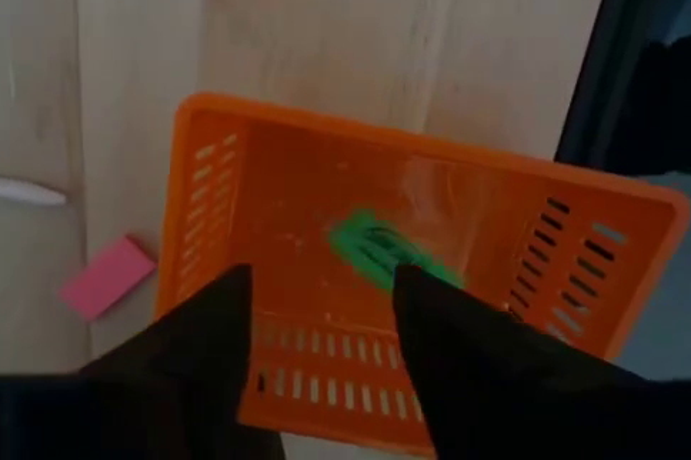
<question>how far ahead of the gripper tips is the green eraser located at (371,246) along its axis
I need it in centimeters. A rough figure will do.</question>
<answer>approx. 8 cm</answer>
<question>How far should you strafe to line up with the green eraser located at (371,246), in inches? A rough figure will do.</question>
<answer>right by 1 in</answer>
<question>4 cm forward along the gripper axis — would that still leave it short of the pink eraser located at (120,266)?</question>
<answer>yes</answer>
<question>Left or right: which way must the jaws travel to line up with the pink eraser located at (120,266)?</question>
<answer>left</answer>
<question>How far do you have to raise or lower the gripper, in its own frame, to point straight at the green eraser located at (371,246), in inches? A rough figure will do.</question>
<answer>down by 1 in</answer>
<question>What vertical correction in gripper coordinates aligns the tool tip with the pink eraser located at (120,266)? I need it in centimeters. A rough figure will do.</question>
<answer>down by 4 cm</answer>
